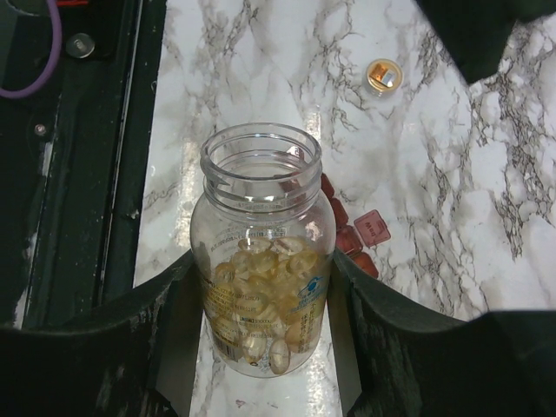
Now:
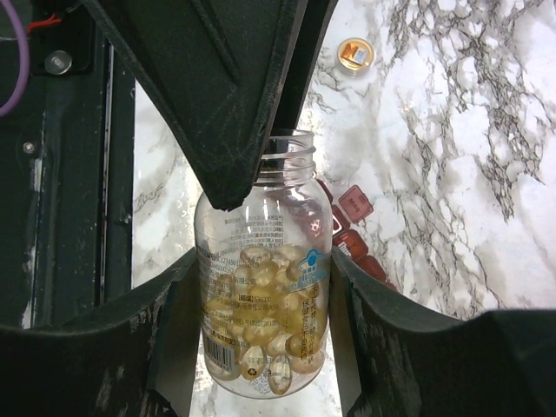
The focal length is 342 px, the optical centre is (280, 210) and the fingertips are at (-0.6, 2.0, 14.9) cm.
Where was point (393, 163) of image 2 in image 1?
[410, 189]
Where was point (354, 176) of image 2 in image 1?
[369, 198]
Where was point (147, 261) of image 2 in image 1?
[152, 260]
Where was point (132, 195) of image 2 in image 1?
[143, 191]
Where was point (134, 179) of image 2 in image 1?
[146, 175]
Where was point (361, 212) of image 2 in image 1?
[378, 237]
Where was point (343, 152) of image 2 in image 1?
[361, 172]
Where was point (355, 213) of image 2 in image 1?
[370, 237]
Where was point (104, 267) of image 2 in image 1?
[106, 261]
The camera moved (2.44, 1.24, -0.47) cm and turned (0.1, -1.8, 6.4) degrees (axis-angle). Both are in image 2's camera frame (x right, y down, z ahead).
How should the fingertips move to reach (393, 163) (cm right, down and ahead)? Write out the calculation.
Match in image 1: (410, 189)
Lens distortion: small
Without the rotation = (410, 189) rotated by (-0.1, 1.8, -6.4) degrees = (419, 174)
Disparity in x = 419 - 393 = 26 px
Pixels from centre = 419 - 280 = 139 px
Depth = (focal length * move right - pixels from centre * move ahead) / disparity = (342 * 2.44 - 139 * (-0.47)) / 26 = (834.48 - (-65.33)) / 26 = 899.81 / 26 = 34.6 cm
Right of the camera = (x - centre x) * depth / focal length = (393 - 280) * 34.6 / 342 = 11.4 cm
Down from the camera = (y - centre y) * depth / focal length = (163 - 210) * 34.6 / 342 = -4.8 cm
From the fingertips = (right, down, depth) - fingertips = (11.4, -4.8, 34.6) - (-0.6, 2.0, 14.9) = (12.0, -6.8, 19.7) cm
Would closing now pinch that exact spot? no
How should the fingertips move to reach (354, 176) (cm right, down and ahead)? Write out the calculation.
Match in image 1: (369, 198)
Lens distortion: small
Without the rotation = (369, 198) rotated by (-0.1, 1.8, -6.4) degrees = (379, 188)
Disparity in x = 379 - 354 = 25 px
Pixels from centre = 379 - 280 = 99 px
Depth = (focal length * move right - pixels from centre * move ahead) / disparity = (342 * 2.44 - 99 * (-0.47)) / 25 = (834.48 - (-46.53)) / 25 = 881.01 / 25 = 35.2 cm
Right of the camera = (x - centre x) * depth / focal length = (354 - 280) * 35.2 / 342 = 7.6 cm
Down from the camera = (y - centre y) * depth / focal length = (176 - 210) * 35.2 / 342 = -3.5 cm
From the fingertips = (right, down, depth) - fingertips = (7.6, -3.5, 35.2) - (-0.6, 2.0, 14.9) = (8.2, -5.5, 20.3) cm
Would closing now pinch that exact spot? no
